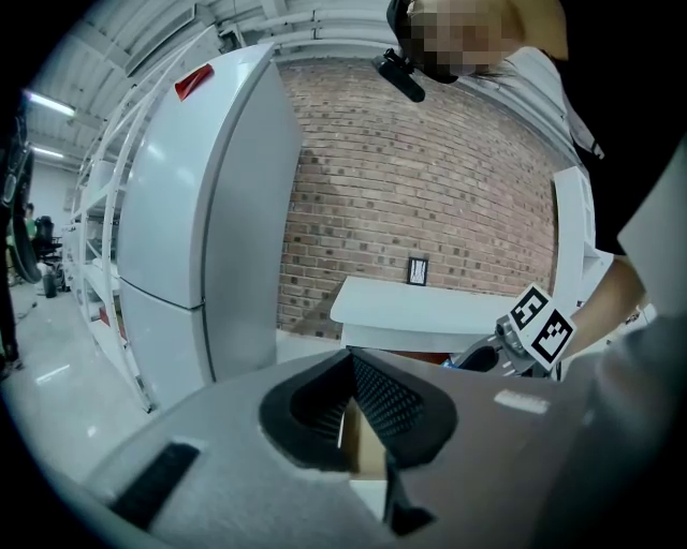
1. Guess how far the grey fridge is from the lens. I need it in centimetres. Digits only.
28.5
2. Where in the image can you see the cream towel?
no cream towel in view
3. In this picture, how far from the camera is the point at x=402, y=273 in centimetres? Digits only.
86.6
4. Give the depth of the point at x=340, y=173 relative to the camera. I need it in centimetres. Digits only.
82.3
